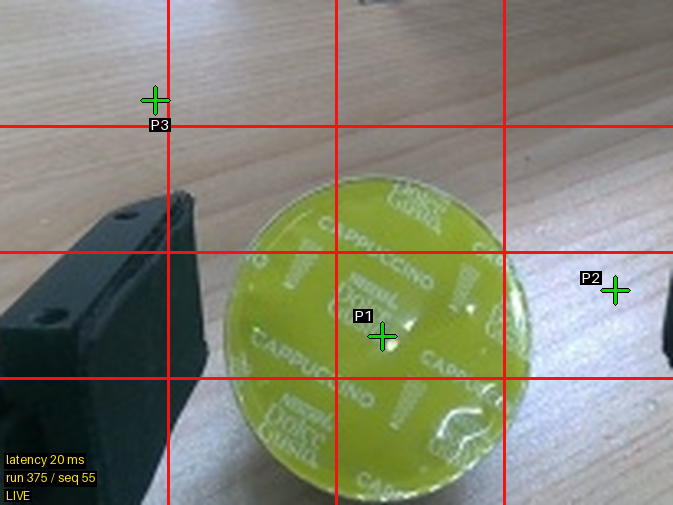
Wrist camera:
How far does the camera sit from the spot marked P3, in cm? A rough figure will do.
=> 19 cm
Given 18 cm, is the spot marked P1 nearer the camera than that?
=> yep
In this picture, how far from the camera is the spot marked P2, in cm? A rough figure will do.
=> 17 cm
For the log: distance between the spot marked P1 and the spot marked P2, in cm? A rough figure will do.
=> 8 cm
